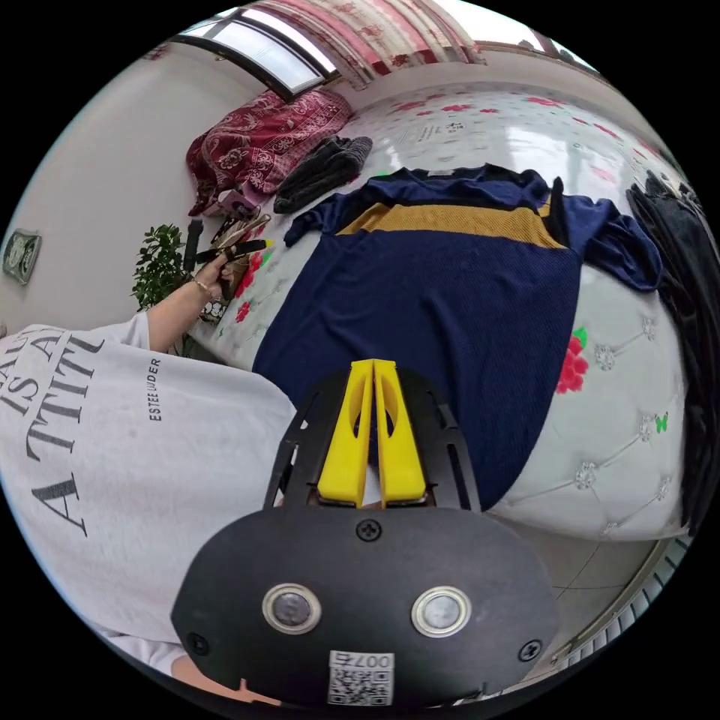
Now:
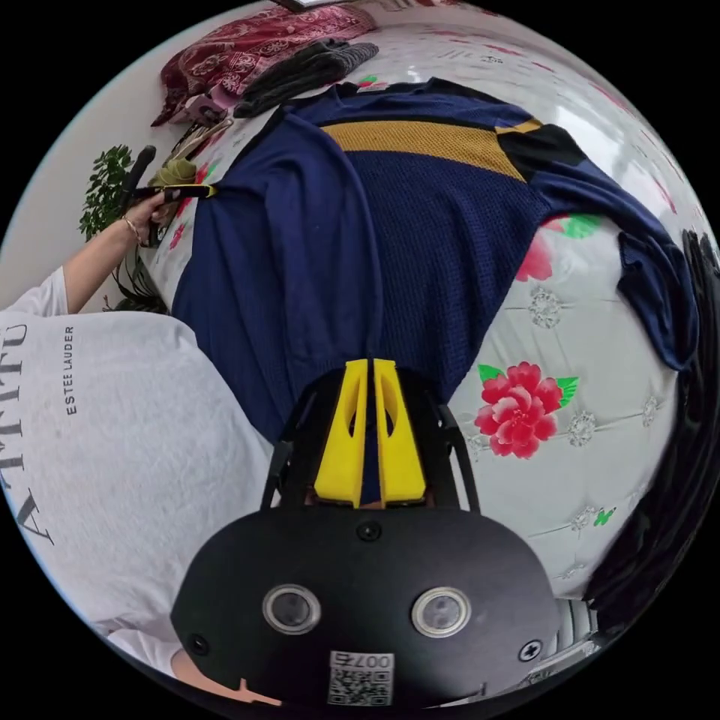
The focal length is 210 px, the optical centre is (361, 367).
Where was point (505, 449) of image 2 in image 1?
[562, 388]
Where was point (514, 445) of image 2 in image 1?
[566, 383]
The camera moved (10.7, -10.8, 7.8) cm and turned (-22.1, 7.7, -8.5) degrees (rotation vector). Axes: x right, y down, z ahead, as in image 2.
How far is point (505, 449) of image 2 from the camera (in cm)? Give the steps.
Same point in image 1: (562, 388)
Lens distortion: too large to triangulate
Depth by eye ≈ 18.0 cm
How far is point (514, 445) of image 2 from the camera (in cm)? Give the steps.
Same point in image 1: (566, 383)
Lens distortion: too large to triangulate
Depth by eye ≈ 17.7 cm
